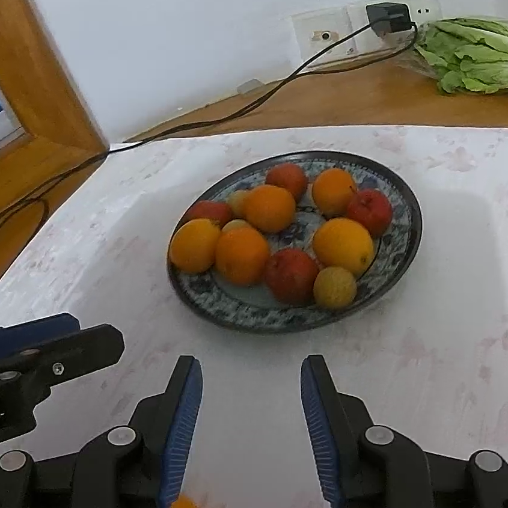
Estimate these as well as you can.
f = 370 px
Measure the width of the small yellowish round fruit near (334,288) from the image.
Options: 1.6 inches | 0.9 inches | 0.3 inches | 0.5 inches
0.9 inches
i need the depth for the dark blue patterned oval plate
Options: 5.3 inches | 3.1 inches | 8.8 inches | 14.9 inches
8.8 inches
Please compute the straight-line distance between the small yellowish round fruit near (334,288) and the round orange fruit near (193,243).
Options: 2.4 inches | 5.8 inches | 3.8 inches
3.8 inches
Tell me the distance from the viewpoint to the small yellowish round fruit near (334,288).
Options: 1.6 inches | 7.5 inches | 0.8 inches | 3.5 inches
7.5 inches
